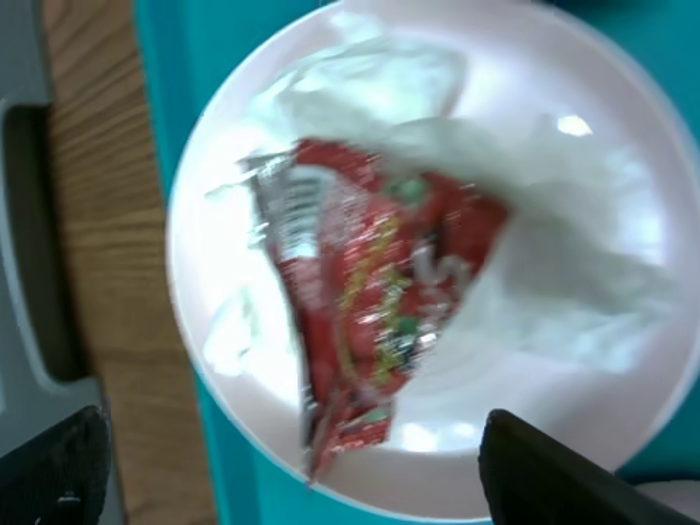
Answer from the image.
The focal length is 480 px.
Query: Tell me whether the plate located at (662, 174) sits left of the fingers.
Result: Nope
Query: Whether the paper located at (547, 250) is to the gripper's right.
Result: Yep
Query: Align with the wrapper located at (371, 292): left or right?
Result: Going by the photo, right.
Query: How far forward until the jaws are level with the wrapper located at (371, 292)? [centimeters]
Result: That'd be 3.8 centimeters.
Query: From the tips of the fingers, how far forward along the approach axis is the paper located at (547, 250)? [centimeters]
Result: Roughly 7.3 centimeters.
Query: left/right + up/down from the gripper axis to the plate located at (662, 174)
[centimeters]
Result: The gripper should go 10.7 centimeters to the right and 3.7 centimeters up.
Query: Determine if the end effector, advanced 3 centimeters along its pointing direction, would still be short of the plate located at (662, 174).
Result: Yep
